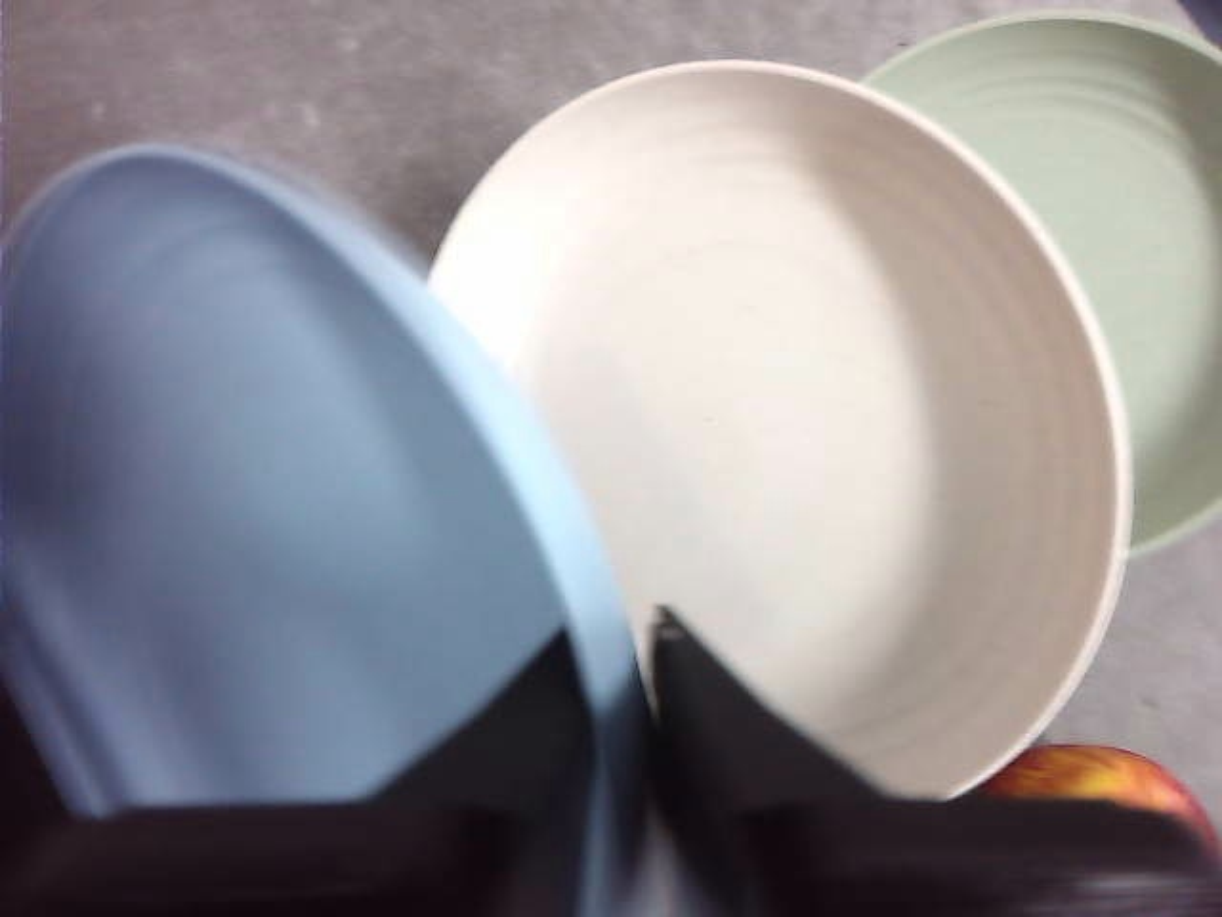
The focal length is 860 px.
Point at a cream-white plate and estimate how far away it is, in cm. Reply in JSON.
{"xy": [808, 354], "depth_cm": 22.8}
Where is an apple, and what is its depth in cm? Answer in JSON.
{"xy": [1051, 772], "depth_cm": 31.9}
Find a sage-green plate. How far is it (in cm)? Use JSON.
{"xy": [1093, 109], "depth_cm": 30.9}
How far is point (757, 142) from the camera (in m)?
0.215
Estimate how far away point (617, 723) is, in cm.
10.7
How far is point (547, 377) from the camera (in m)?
0.267
